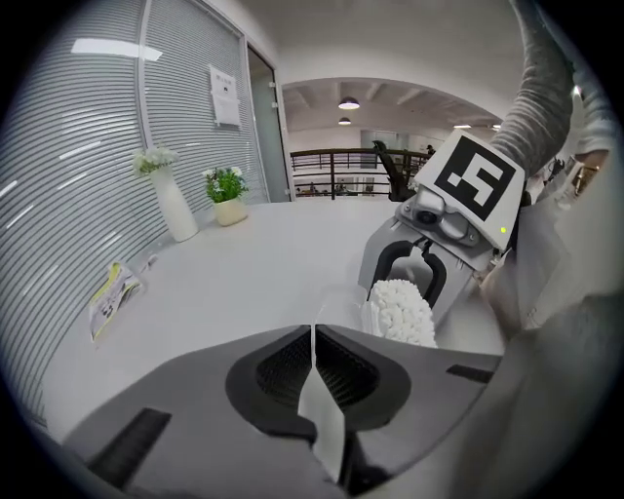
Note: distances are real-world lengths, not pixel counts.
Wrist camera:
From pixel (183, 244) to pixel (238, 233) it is 20 cm.
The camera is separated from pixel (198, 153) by 66 cm.
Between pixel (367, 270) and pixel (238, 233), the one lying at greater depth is pixel (238, 233).
